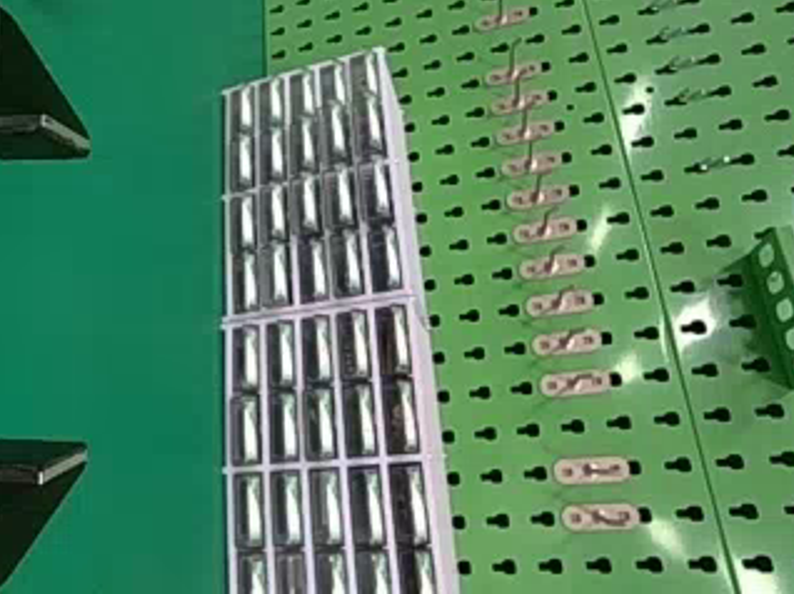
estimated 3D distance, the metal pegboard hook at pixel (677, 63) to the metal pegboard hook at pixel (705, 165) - 15.4 cm
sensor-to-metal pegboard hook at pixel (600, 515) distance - 59.7 cm
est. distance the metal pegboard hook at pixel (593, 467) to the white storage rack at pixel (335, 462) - 30.3 cm
